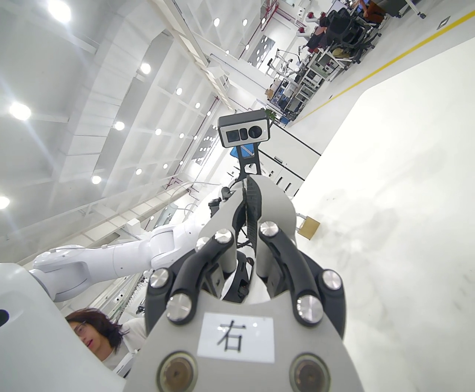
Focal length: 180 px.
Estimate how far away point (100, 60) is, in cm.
264.5
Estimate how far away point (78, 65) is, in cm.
242.5
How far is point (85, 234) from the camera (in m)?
4.12
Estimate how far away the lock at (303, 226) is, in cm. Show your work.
Real size ~ 4.2 cm
Edge pixels: (300, 234), (309, 217)
Apparent size = sqrt((309 - 300)**2 + (234 - 217)**2) = 19 px
Distance from the camera = focal length * real size / apparent size = 180 * 4.2 / 19 = 39.8 cm
